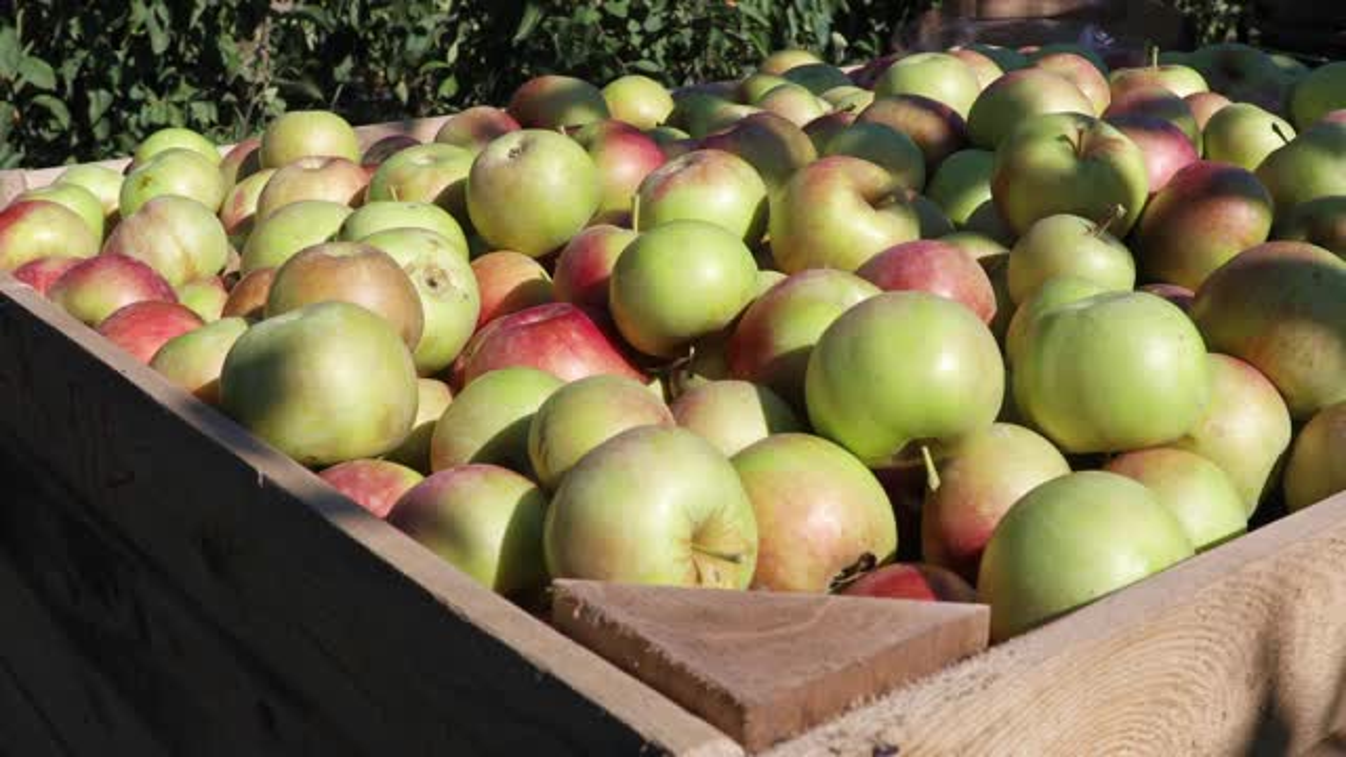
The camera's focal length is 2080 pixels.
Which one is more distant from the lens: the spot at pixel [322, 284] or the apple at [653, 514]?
the spot at pixel [322, 284]
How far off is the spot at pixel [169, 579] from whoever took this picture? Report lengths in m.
0.811m
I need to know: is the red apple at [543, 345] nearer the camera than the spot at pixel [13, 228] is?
yes
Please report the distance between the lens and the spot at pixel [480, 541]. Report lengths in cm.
77.9cm
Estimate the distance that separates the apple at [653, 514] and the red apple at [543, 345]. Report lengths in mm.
218mm
